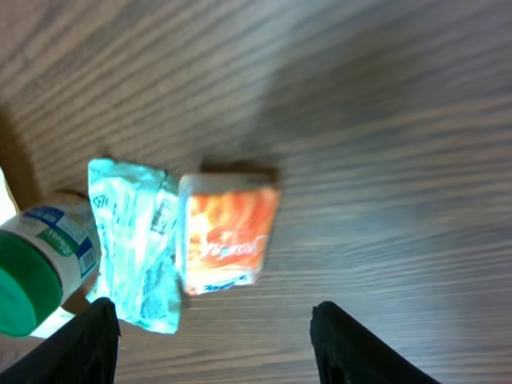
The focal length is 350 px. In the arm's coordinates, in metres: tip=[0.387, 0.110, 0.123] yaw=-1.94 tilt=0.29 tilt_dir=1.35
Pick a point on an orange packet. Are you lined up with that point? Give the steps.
Orange packet: pixel (228, 201)
Going straight down, the gripper lands at: (286, 156)
Error right in the image: about -0.025 m
Error up in the image: about -0.015 m
Image right, in the arm's axes = (cos(yaw), sin(yaw)) = (cos(-1.94), sin(-1.94)) = (-0.361, -0.933)
Image up, in the arm's axes = (-sin(yaw), cos(yaw)) = (0.933, -0.361)
Move = error right * image right + error up * image up = -0.025 * (-0.361, -0.933) + (-0.015) * (0.933, -0.361) = (-0.005, 0.029) m
Goal = tip + move = (0.387, 0.110) + (-0.005, 0.029) = (0.382, 0.139) m
Length of the move = sqrt((-0.005)^2 + 0.029^2) = 0.029 m
Lined up (within 0.02 m)? 0.029 >= 0.02, so no
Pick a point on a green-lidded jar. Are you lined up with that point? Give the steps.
Green-lidded jar: pixel (19, 270)
Going straight down, the gripper lands at: (286, 156)
Error right in the image: about -0.138 m
Error up in the image: about -0.058 m
Image right, in the arm's axes = (cos(yaw), sin(yaw)) = (cos(-1.94), sin(-1.94)) = (-0.361, -0.933)
Image up, in the arm's axes = (-sin(yaw), cos(yaw)) = (0.933, -0.361)
Move = error right * image right + error up * image up = -0.138 * (-0.361, -0.933) + (-0.058) * (0.933, -0.361) = (-0.004, 0.150) m
Goal = tip + move = (0.387, 0.110) + (-0.004, 0.150) = (0.383, 0.260) m
Length of the move = sqrt((-0.004)^2 + 0.150^2) = 0.150 m
Lined up (within 0.02 m)? 0.150 >= 0.02, so no
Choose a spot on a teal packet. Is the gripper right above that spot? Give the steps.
Teal packet: pixel (131, 188)
Going straight down, the gripper lands at: (286, 156)
Error right in the image: about -0.096 m
Error up in the image: about -0.026 m
Image right, in the arm's axes = (cos(yaw), sin(yaw)) = (cos(-1.94), sin(-1.94)) = (-0.361, -0.933)
Image up, in the arm's axes = (-sin(yaw), cos(yaw)) = (0.933, -0.361)
Move = error right * image right + error up * image up = -0.096 * (-0.361, -0.933) + (-0.026) * (0.933, -0.361) = (0.010, 0.099) m
Goal = tip + move = (0.387, 0.110) + (0.010, 0.099) = (0.397, 0.209) m
Length of the move = sqrt(0.010^2 + 0.099^2) = 0.100 m
Lined up (within 0.02 m)? 0.100 >= 0.02, so no
